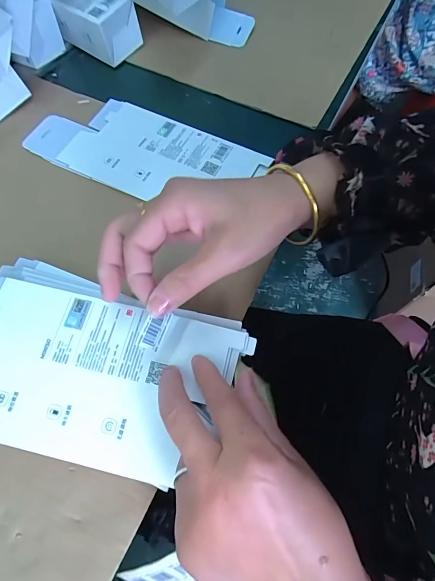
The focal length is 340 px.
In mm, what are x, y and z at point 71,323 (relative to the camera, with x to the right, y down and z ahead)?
(-116, 26, 274)

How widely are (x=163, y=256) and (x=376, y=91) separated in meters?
1.076

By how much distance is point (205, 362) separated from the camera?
252 millimetres

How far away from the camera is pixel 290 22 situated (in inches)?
27.44

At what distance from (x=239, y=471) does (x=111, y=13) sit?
55.1 centimetres

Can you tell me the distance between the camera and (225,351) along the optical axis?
0.890 feet

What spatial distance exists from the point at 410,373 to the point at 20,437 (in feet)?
0.975

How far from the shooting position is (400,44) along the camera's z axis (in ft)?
2.913

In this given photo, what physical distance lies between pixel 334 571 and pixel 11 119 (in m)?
0.555

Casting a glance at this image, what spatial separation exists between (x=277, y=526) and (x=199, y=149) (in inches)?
14.59

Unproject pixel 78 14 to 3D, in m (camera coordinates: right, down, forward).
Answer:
(-0.180, -0.356, 0.444)

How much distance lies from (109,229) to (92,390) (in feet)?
0.393

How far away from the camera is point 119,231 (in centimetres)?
24.6

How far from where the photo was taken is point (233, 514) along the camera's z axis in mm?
171

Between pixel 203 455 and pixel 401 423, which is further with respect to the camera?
pixel 401 423

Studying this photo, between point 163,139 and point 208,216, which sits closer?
point 208,216

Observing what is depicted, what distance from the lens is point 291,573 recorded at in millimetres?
172

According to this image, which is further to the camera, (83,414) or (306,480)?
(83,414)

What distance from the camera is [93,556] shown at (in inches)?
9.66

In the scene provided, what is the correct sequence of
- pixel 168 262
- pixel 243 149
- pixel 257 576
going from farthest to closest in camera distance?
pixel 243 149
pixel 168 262
pixel 257 576

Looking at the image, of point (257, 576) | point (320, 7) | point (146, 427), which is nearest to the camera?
point (257, 576)

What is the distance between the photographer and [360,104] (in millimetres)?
1119

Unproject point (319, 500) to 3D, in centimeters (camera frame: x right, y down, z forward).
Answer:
(5.6, 11.5, 18.8)
